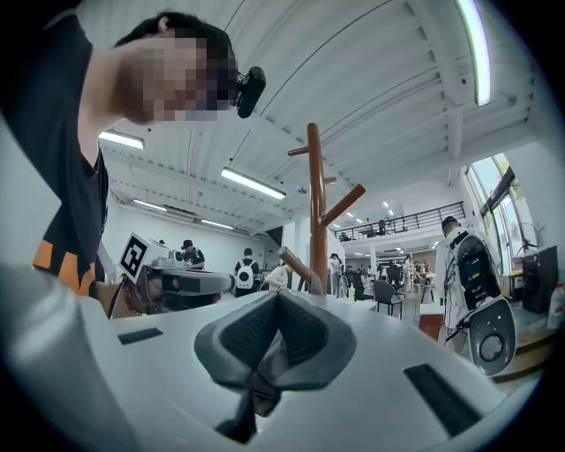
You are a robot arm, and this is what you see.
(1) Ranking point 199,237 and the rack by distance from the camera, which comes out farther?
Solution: point 199,237
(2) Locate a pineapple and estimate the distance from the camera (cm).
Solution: not in the image
